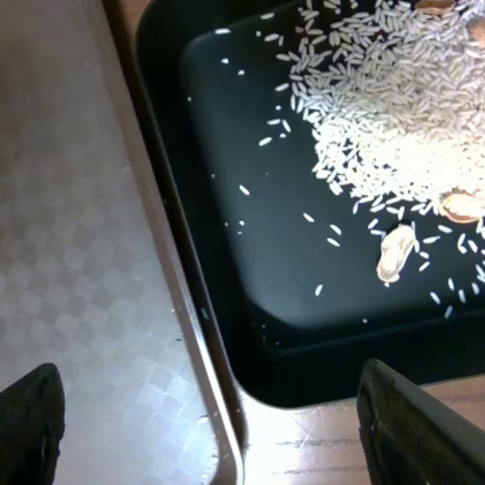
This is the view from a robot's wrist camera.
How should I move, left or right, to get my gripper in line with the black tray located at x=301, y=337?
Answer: In this image, the black tray sits on the gripper's right.
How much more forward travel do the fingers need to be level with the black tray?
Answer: The fingertips would come level with the black tray after a forward move of 11.4 centimeters.
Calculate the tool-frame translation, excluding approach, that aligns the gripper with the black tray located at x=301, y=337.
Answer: The alignment correction needed for the black tray located at x=301, y=337 in the gripper's frame is 5.1 centimeters right and 6.9 centimeters down.
